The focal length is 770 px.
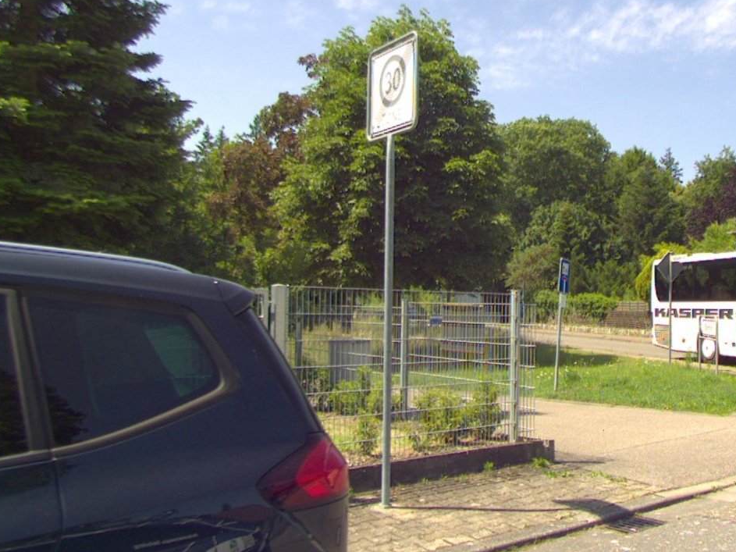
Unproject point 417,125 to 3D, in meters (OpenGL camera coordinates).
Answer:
(0.37, 1.04, -5.59)

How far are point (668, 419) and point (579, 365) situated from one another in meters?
8.52

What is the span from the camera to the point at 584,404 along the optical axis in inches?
504

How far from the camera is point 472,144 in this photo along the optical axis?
21.3 m

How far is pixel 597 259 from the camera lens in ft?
213

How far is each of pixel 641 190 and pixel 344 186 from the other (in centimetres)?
5727

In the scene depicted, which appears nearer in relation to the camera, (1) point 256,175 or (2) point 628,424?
(2) point 628,424

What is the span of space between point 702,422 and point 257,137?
24.0m

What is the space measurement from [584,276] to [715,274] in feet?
95.8

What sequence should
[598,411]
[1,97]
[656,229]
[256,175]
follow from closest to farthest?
[1,97] → [598,411] → [256,175] → [656,229]

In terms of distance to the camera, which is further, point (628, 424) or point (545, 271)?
point (545, 271)

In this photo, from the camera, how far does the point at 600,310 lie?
1790 inches

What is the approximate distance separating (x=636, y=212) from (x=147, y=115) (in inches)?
2536

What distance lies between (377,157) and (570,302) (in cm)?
3416

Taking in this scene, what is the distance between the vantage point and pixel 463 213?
2089 centimetres

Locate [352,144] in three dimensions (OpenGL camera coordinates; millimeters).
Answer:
(-335, 3318, -20722)

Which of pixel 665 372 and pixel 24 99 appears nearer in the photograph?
pixel 24 99

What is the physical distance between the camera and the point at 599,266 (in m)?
53.3

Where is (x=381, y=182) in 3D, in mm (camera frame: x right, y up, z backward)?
(400, 2327, -20185)

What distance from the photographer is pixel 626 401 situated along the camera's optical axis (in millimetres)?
12691

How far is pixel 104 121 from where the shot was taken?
12529 millimetres

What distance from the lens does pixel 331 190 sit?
21.5 metres

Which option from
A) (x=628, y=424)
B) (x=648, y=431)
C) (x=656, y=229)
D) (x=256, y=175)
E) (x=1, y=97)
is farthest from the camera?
(x=656, y=229)
